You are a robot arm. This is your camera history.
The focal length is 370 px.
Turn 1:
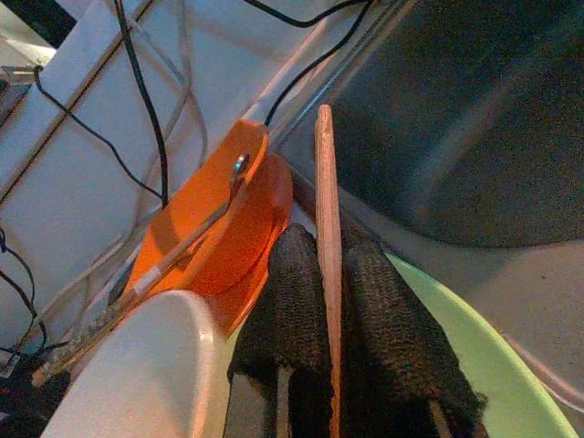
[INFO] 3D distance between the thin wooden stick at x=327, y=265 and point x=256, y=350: 2.7 cm
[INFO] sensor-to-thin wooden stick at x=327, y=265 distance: 8.2 cm
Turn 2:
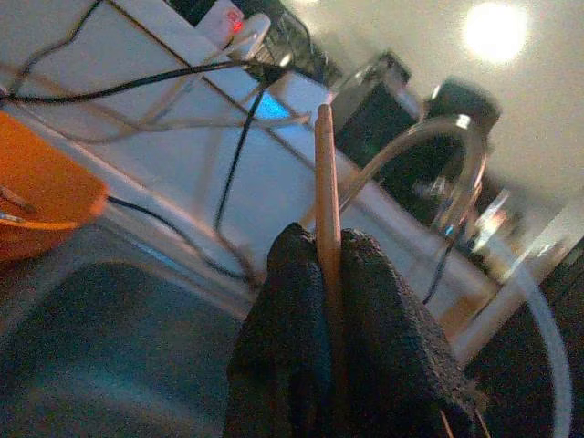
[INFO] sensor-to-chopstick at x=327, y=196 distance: 10.2 cm
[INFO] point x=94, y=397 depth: 40.9 cm
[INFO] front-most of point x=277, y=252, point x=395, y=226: point x=277, y=252
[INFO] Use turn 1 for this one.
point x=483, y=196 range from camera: 38.5 cm
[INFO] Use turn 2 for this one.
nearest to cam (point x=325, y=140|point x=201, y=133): point x=325, y=140
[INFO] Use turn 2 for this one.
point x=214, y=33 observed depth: 45.4 cm
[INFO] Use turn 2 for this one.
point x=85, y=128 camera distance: 42.4 cm
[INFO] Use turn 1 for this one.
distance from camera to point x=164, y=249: 36.1 cm
